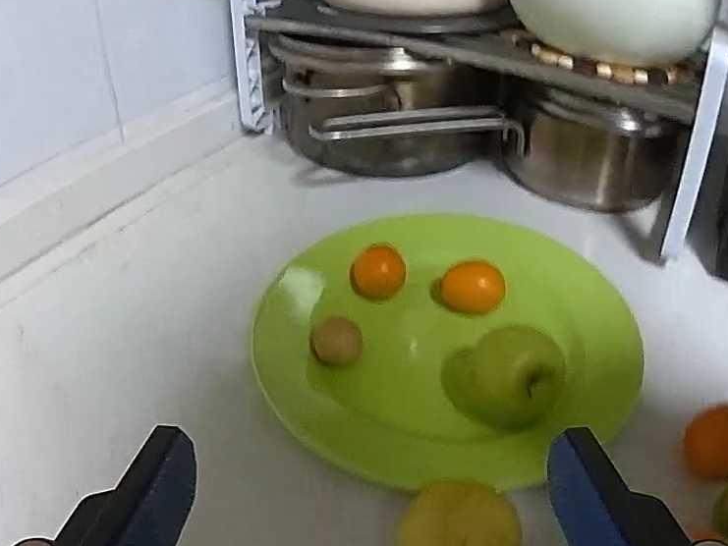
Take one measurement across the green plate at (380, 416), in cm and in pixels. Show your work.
Real size ≈ 21.9 cm
Edges: (251, 354), (641, 350)
Apparent size = √((641 − 251)² + (354 − 350)²) = 390 px
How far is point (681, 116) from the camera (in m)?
0.34
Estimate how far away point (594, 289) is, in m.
0.36
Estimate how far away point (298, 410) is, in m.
0.29
